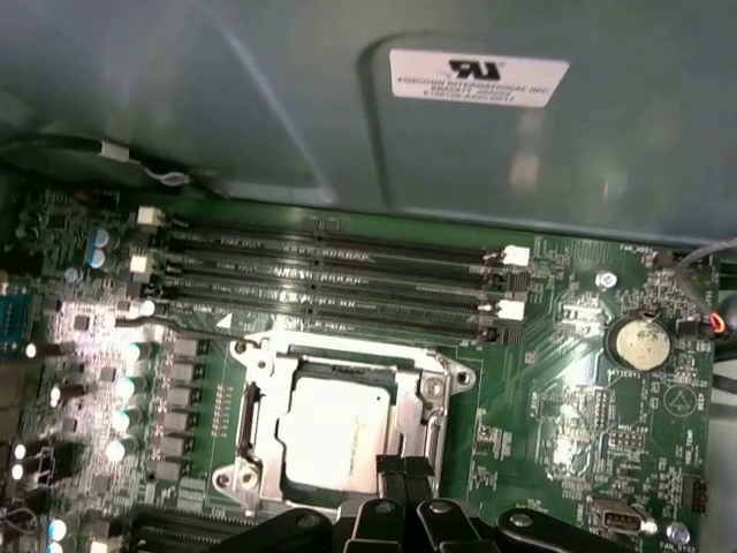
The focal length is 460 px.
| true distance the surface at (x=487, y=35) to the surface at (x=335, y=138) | 5.6 centimeters |
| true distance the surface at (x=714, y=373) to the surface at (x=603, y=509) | 7.7 centimeters |
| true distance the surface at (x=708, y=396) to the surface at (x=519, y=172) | 12.9 centimeters |
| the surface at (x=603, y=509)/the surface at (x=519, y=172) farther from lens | the surface at (x=603, y=509) |
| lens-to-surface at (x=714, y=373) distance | 18.8 centimeters |
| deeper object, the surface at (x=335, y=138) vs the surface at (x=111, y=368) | the surface at (x=111, y=368) |
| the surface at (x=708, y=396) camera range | 17.7 centimeters |
